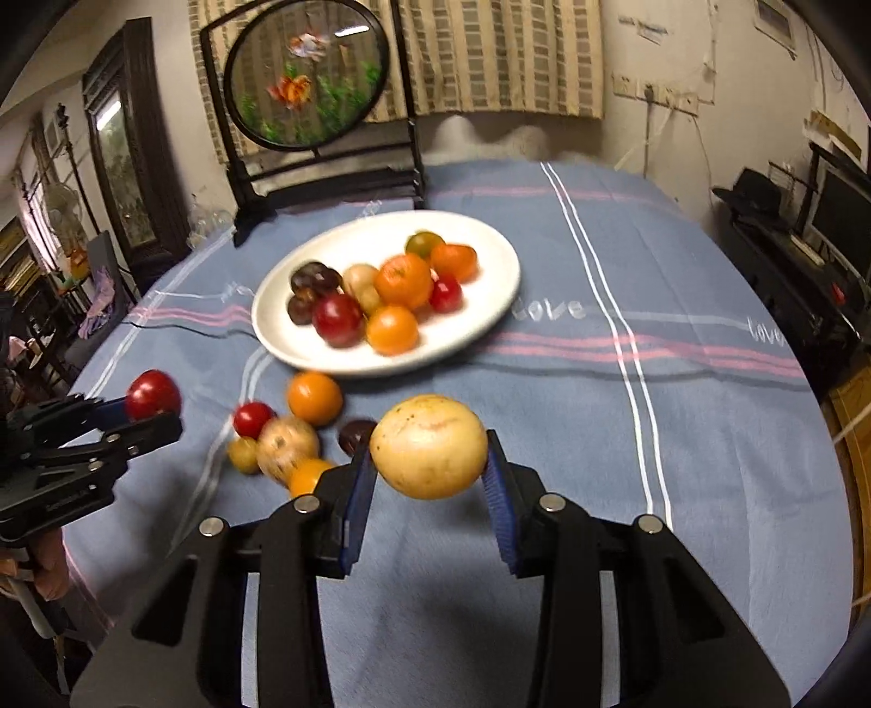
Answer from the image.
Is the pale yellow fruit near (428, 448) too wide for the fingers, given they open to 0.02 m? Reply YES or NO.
YES.
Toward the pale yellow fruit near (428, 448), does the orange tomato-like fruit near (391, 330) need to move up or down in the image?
Down.
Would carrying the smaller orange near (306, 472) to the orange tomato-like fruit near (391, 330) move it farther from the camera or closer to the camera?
Farther.
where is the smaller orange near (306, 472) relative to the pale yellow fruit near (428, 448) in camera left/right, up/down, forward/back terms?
Left: 0.066 m, down: 0.035 m and forward: 0.066 m.
